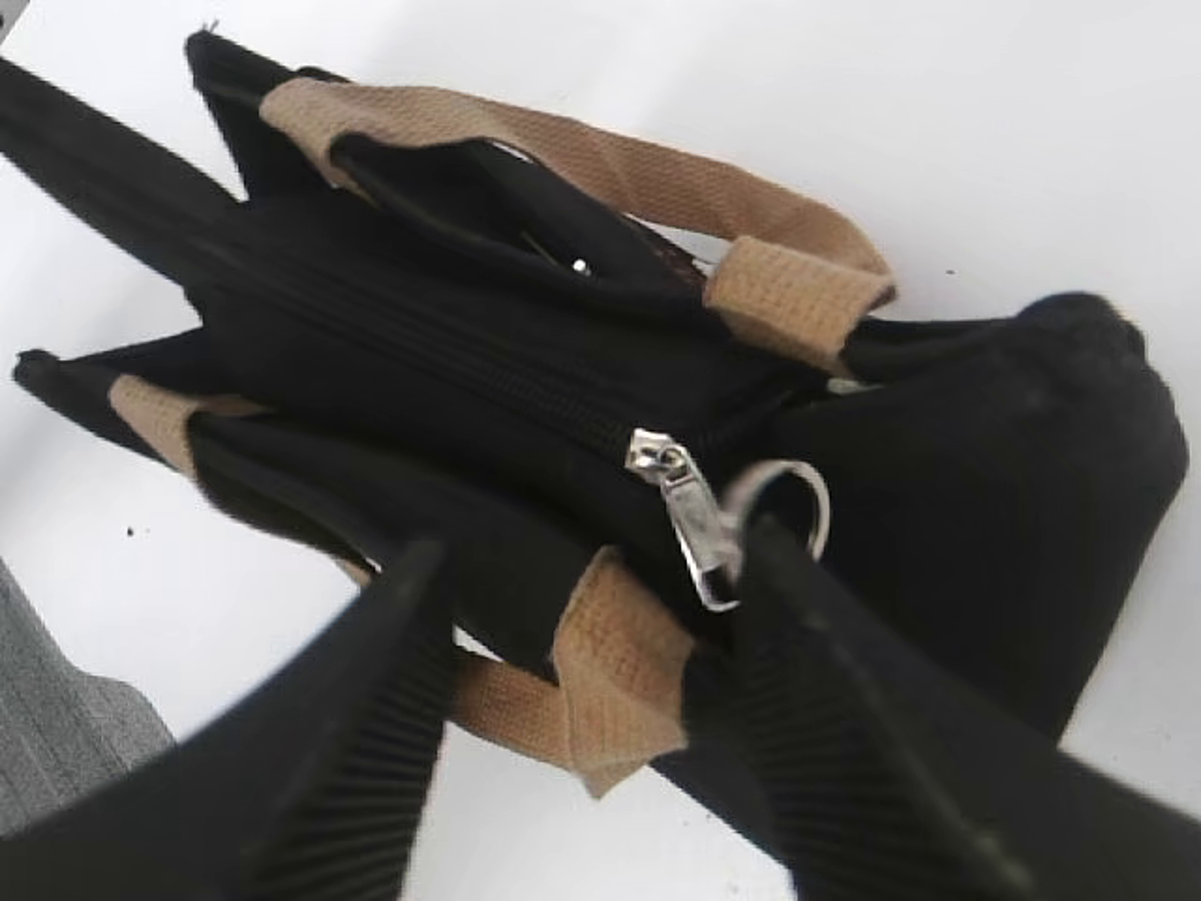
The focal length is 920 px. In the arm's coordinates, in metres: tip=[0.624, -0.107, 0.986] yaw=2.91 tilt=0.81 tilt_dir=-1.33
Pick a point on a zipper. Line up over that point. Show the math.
Zipper: pixel (449, 368)
Spot straight below the gripper: (855, 645)
Offset right in the picture ≈ -0.047 m
Offset up in the picture ≈ 0.051 m
Picture right, in the arm's axes = (cos(yaw), sin(yaw)) = (cos(2.91), sin(2.91)) = (-0.973, 0.230)
Picture up, in the arm's axes = (-sin(yaw), cos(yaw)) = (-0.230, -0.973)
Move = offset right * picture right + offset up * picture up = -0.047 * (-0.973, 0.230) + 0.051 * (-0.230, -0.973) = (0.034, -0.060) m
Target = tip + move = (0.624, -0.107) + (0.034, -0.060) = (0.658, -0.167) m
Distance to move = sqrt(0.034^2 + (-0.060)^2) = 0.069 m
Lined up before moving (within 0.02 m)? 0.069 >= 0.02, so no
